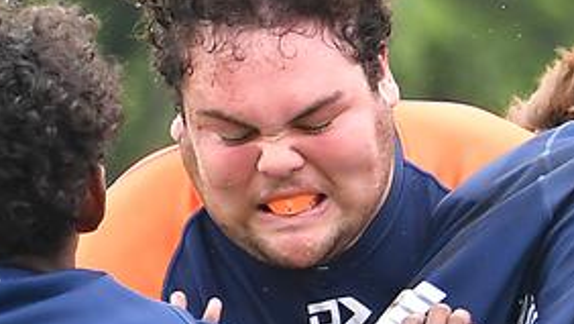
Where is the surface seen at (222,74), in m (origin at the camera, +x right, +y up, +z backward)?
(-0.11, 0.15, -9.17)

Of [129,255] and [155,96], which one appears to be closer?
[129,255]

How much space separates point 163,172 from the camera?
10407 mm

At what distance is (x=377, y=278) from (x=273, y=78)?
25.5 inches

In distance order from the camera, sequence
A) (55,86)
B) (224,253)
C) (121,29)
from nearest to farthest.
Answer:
1. (55,86)
2. (224,253)
3. (121,29)

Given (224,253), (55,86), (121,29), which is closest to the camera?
(55,86)

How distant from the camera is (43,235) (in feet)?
27.0

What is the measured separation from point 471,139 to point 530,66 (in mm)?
22550

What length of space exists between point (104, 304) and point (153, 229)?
7.03 ft

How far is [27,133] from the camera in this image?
26.6ft

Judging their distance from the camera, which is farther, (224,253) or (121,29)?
(121,29)

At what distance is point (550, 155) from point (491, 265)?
0.82 feet

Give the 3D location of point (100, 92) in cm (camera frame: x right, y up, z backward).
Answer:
(-29, 11, -835)

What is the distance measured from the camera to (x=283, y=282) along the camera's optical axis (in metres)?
9.62

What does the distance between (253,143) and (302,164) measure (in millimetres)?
92

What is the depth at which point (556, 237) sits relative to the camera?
878 cm

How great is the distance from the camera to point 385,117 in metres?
9.49

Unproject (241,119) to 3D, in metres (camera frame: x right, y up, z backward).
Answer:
(-0.08, 0.07, -9.10)

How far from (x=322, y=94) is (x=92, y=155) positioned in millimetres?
902

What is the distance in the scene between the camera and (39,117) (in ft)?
26.7

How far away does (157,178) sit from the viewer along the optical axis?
10.4 meters

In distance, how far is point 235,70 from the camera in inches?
360

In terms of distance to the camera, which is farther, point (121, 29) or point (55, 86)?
point (121, 29)
